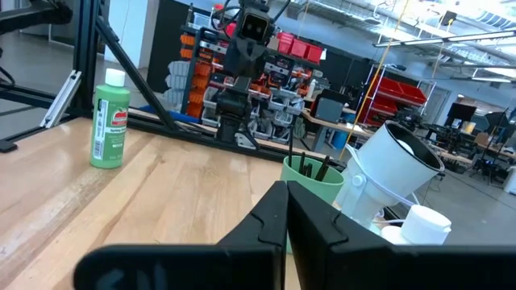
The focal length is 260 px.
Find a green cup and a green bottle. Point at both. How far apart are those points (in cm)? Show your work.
Green cup: at (325, 188), depth ≈ 32.4 cm
Green bottle: at (111, 95), depth ≈ 39.2 cm
Gap in the image plane ≈ 32.9 cm
Depth gap = 39.2 - 32.4 = 6.8 cm
Straight-line distance = √(gap in the image plane² + depth gap²) = √(32.9² + 6.8²) = 33.6 cm
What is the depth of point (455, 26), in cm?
433.7
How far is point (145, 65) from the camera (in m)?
3.878
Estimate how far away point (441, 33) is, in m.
4.408
